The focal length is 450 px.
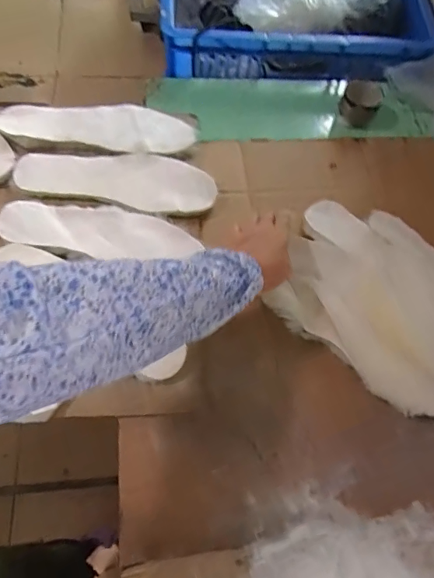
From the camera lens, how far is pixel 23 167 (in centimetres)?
63.5

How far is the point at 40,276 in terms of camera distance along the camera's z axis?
0.31 meters

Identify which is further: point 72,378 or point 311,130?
point 311,130

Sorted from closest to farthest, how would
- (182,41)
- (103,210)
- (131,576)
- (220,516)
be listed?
(131,576), (220,516), (103,210), (182,41)

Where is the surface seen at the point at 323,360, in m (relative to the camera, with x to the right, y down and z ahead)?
(0.127, 0.086, 0.536)

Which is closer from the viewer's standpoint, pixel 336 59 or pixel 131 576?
pixel 131 576

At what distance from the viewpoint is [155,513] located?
46.7 centimetres

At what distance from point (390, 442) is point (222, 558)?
218 millimetres

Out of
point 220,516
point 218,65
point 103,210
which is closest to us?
point 220,516

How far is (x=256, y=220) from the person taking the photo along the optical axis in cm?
54.7

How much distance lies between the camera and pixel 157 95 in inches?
29.83

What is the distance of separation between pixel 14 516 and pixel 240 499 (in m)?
0.88

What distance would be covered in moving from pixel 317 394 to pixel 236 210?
0.29 m

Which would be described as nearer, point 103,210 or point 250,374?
point 250,374

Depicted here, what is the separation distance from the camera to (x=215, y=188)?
0.63 meters

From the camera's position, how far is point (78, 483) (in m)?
1.14

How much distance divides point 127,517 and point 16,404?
0.782ft

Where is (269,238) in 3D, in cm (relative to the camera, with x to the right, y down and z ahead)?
(6.0, -5.8, 51.2)

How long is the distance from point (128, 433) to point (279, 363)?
18.8cm

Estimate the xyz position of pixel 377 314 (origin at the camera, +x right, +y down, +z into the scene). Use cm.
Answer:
(19.8, 3.1, 55.3)

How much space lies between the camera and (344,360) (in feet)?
1.76

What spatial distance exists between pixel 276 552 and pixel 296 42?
2.380 feet

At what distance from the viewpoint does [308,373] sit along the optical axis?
53.0 centimetres
